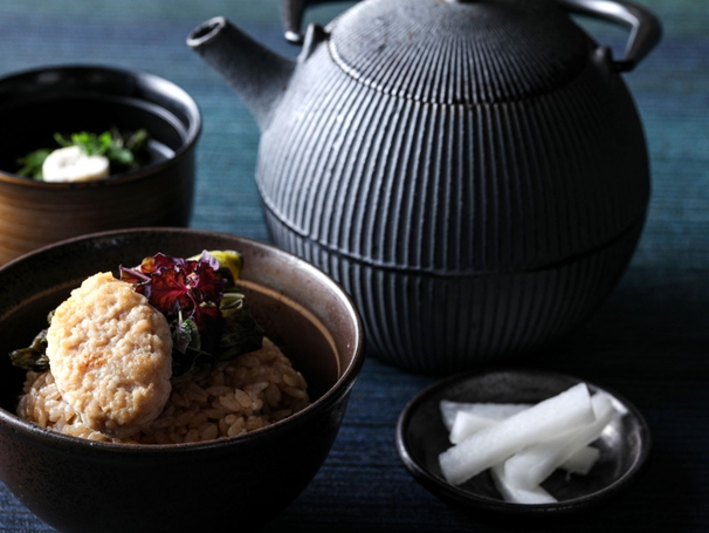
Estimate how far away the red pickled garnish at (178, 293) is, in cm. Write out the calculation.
Edge pixels: (119, 278), (223, 278)
Real span ≈ 3.3 cm
Apparent span = 223 - 119 = 104 px
Focal length ≈ 2120 px
Depth = focal length × real span / apparent span = 2120 × 3.3 / 104 = 67.3 cm
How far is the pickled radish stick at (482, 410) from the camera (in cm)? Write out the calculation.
Edge pixels: (439, 402), (531, 406)
Real span ≈ 3.2 cm
Apparent span = √((531 - 439)² + (406 - 402)²) = 92 px
Depth = focal length × real span / apparent span = 2120 × 3.2 / 92 = 73.7 cm
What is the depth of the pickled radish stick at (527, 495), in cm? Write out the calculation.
Edge pixels: (493, 466), (554, 503)
Real span ≈ 2.4 cm
Apparent span = √((554 - 493)² + (503 - 466)²) = 71 px
Depth = focal length × real span / apparent span = 2120 × 2.4 / 71 = 71.7 cm
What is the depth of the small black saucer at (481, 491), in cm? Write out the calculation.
Edge pixels: (396, 443), (651, 443)
Real span ≈ 8.8 cm
Apparent span = 651 - 396 = 255 px
Depth = focal length × real span / apparent span = 2120 × 8.8 / 255 = 73.2 cm
